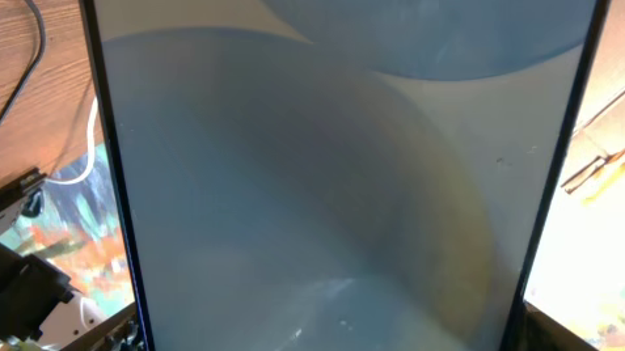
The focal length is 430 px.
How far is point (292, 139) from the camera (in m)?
0.070
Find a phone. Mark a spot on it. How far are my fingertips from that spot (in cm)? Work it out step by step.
Where the fingertips would meet: pixel (310, 324), depth ≈ 9.5 cm
Phone: pixel (341, 76), depth ≈ 6.6 cm
Ahead = object depth − fingertip depth = 6.6 − 9.5 = -2.9 cm
Right of the fingertips ≈ 0.5 cm
Down from the fingertips ≈ -4.9 cm
Straight-line distance = √(ahead² + right² + down²) = √((-2.9)² + 0.5² + (-4.9)²) = 5.7 cm
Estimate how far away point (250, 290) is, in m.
0.080
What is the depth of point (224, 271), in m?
0.078
